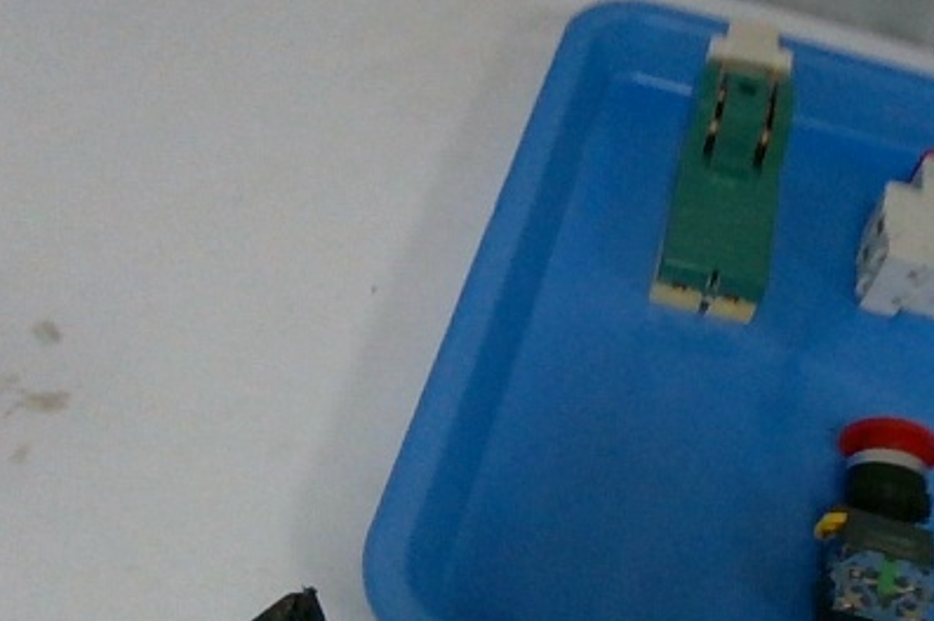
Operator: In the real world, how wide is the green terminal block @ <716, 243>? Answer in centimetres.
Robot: 4.1
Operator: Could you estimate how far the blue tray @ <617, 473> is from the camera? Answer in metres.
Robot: 0.345
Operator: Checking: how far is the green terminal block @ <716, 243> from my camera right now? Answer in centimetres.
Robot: 37.1
